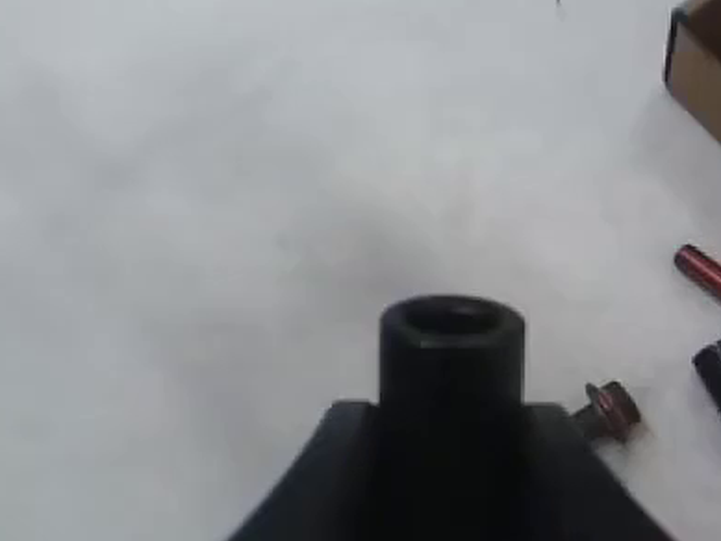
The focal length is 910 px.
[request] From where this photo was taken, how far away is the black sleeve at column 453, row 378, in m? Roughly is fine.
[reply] Estimated at 0.11 meters.
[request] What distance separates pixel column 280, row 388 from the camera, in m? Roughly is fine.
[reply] Approximately 0.30 meters.
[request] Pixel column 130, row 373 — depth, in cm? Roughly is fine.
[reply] The depth is 31 centimeters.
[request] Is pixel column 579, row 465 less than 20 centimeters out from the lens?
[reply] Yes.
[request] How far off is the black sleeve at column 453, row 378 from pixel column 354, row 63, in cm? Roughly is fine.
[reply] I get 26 centimeters.
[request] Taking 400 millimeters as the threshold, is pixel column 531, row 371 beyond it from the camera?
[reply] No.
